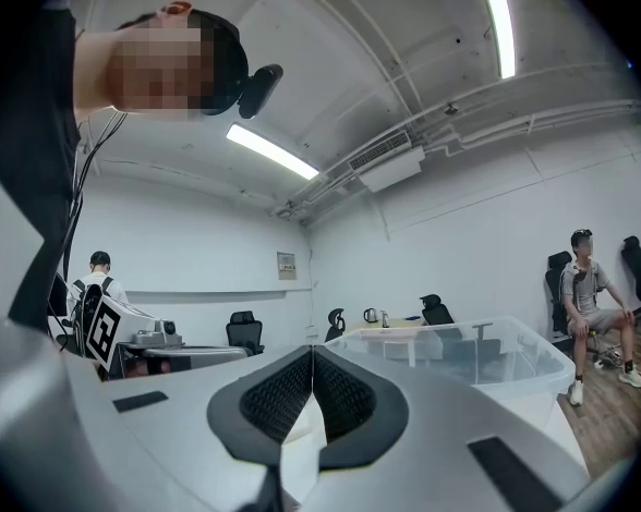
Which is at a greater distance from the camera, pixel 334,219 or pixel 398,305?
I'd go with pixel 334,219.
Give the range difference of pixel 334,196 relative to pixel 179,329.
By about 1.84 metres.
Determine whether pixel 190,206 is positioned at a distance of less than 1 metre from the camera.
no
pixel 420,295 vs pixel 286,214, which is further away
I think pixel 286,214.
